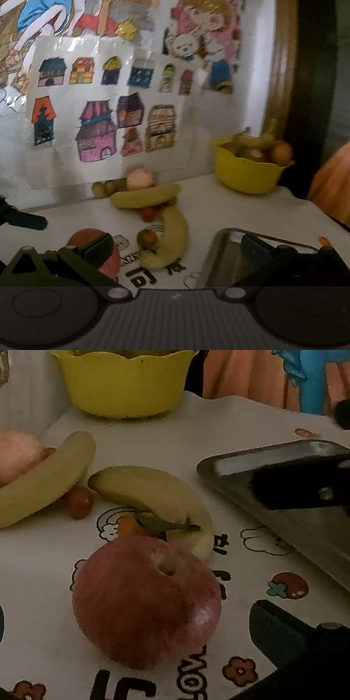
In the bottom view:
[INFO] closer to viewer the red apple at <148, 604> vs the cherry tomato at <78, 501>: red apple
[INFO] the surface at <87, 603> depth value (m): 0.17
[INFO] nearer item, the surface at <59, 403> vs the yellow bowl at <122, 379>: yellow bowl at <122, 379>
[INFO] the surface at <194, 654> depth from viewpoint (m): 0.20
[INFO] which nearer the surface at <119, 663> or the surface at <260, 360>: surface at <119, 663>
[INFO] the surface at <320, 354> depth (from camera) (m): 0.80
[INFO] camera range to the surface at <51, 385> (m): 0.51
